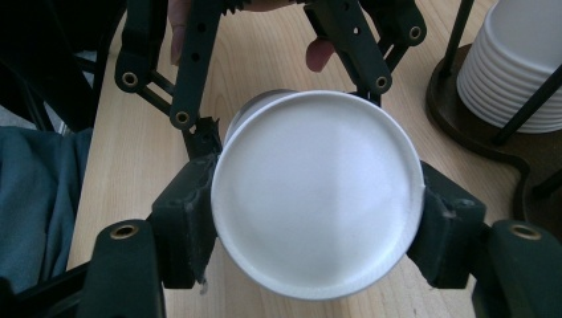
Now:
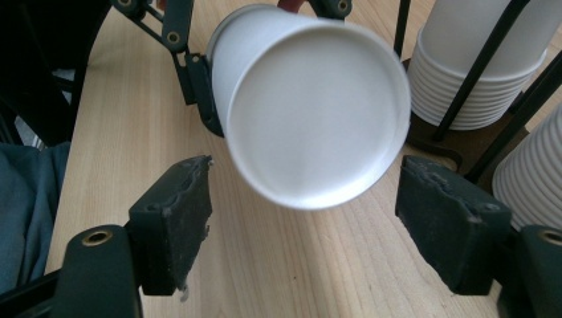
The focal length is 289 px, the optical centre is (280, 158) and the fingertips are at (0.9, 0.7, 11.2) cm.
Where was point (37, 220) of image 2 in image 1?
[59, 213]
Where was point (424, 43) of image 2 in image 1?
[493, 25]
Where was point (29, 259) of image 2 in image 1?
[51, 254]
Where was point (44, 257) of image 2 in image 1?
[65, 253]
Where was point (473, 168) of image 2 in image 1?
[549, 180]
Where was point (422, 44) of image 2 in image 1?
[490, 26]
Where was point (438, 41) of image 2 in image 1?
[510, 26]
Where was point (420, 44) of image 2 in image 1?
[488, 25]
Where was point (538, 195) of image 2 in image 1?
out of view
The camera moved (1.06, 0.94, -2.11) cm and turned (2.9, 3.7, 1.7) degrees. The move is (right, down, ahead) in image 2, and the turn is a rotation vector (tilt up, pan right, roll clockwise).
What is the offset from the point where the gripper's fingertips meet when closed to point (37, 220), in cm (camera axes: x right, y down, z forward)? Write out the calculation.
In image 1: (59, 213)
Lens distortion: small
Without the rotation = (59, 213) rotated by (-2.9, -3.7, -1.7) degrees = (27, 239)
Shift in y = 239 - 220 = 19 px
Pixels from centre = 239 - 158 = 81 px
Depth = (focal length × move down - pixels from centre × move ahead) / shift = (289 × 0.94 - 81 × (-2.11)) / 19 = (271.66 - (-170.91)) / 19 = 442.57 / 19 = 23.3 cm
Right of the camera ≈ -19.8 cm
Down from the camera ≈ 5.1 cm
From the fingertips = (right, down, depth) - fingertips = (-19.8, 5.1, 23.3) - (0.9, 0.7, 11.2) = (-20.7, 4.4, 12.1) cm
Is that point where the fingertips would close? no
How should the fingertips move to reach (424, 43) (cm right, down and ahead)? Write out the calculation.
In image 1: (493, 25)
Lens distortion: small
Without the rotation = (493, 25) rotated by (-2.9, -3.7, -1.7) degrees = (458, 42)
Shift in x = 458 - 424 = 34 px
Pixels from centre = 458 - 280 = 178 px
Depth = (focal length × move right - pixels from centre × move ahead) / shift = (289 × 1.06 - 178 × (-2.11)) / 34 = (306.34 - (-375.58)) / 34 = 681.92 / 34 = 20.1 cm
Right of the camera = (x - centre x) × depth / focal length = (424 - 280) × 20.1 / 289 = 10.0 cm
Down from the camera = (y - centre y) × depth / focal length = (43 - 158) × 20.1 / 289 = -8.0 cm
From the fingertips = (right, down, depth) - fingertips = (10.0, -8.0, 20.1) - (0.9, 0.7, 11.2) = (9.1, -8.7, 8.9) cm
Is that point where the fingertips would close? no
